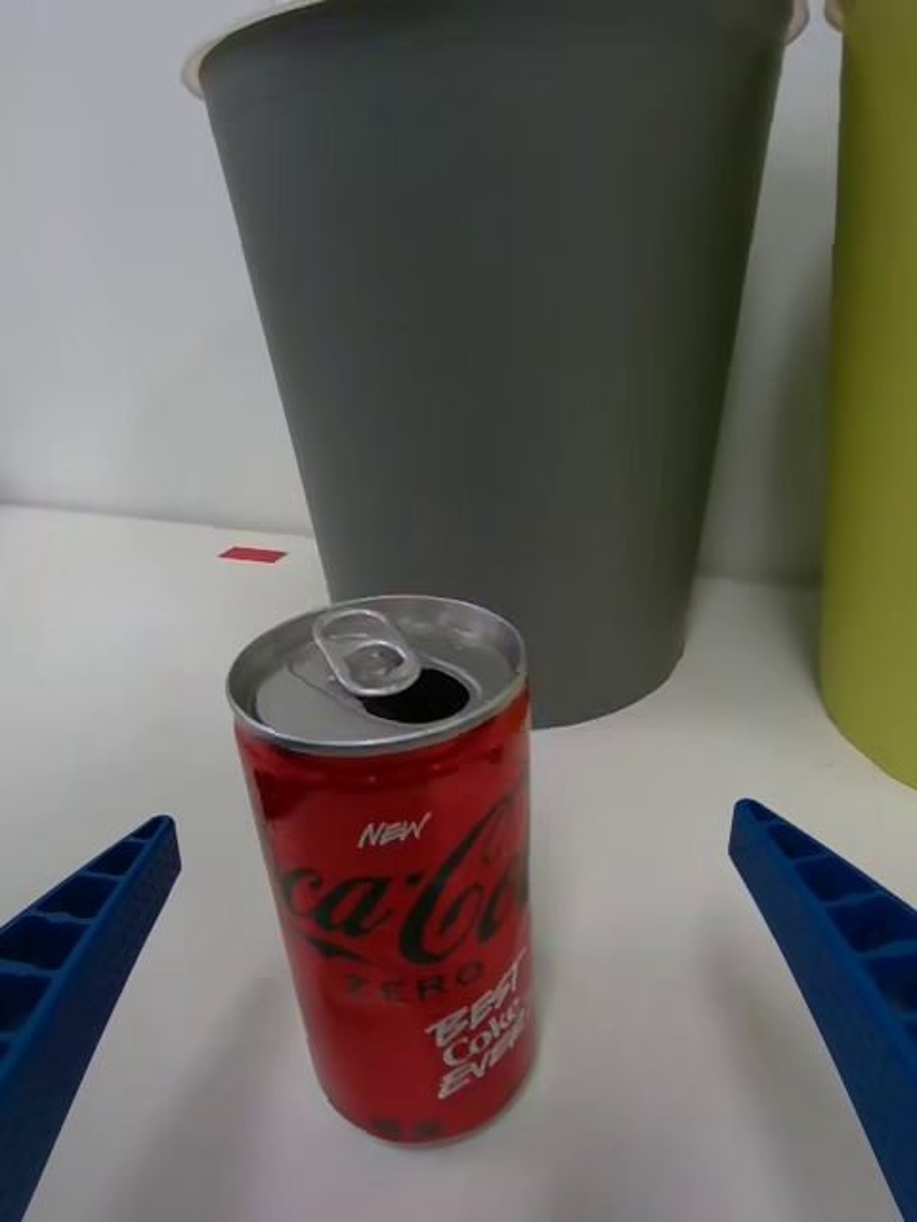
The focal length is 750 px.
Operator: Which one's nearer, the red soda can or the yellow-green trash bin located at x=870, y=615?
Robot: the red soda can
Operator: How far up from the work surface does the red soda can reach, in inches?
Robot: 4.1 inches
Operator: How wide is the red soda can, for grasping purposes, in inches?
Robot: 1.8 inches
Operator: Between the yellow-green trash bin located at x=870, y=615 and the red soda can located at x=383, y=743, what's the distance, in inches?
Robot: 7.9 inches
